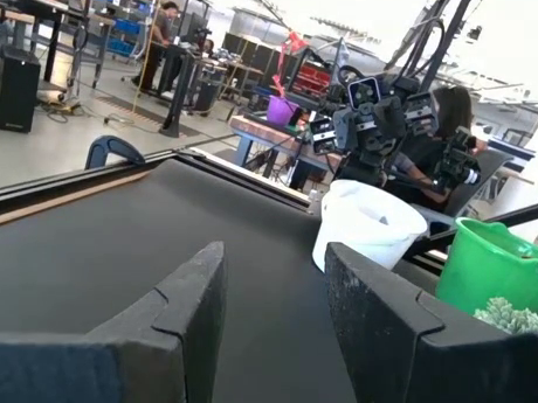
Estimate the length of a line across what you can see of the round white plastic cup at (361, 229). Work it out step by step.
True size ≈ 12.9 cm
Edges: (321, 222), (414, 240)
Apparent size = sqrt((414 - 321)^2 + (240 - 222)^2) = 95 px
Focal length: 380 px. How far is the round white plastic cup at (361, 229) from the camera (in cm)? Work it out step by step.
Distance from the camera = focal length * true size / apparent size = 380 * 12.9 / 95 = 51.6 cm
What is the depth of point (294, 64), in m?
2.583
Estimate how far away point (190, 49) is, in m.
4.497
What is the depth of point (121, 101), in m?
5.225
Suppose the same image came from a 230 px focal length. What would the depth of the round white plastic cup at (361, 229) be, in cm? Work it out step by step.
Distance from the camera = focal length * true size / apparent size = 230 * 12.9 / 95 = 31.2 cm
